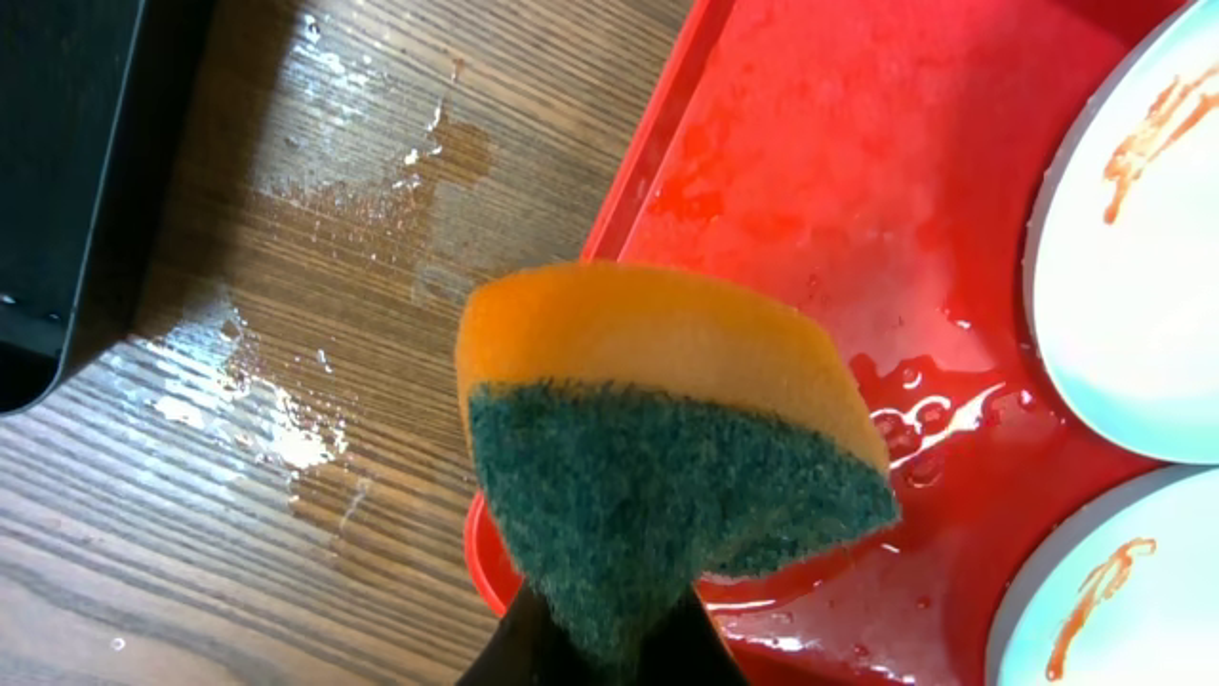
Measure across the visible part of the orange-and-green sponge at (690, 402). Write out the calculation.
True size ≈ 4.6 cm
Edges: (492, 513), (821, 330)
Apparent size = √((821 - 492)² + (513 - 330)²) = 376 px
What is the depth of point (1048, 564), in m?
0.26
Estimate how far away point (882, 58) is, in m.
0.21
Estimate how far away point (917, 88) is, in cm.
20.9
